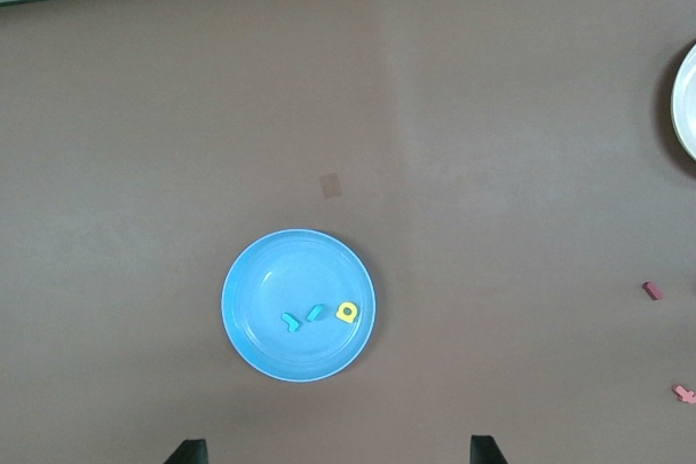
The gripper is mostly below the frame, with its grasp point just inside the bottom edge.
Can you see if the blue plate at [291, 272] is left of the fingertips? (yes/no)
yes
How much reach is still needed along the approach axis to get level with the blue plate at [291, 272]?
42.7 centimetres
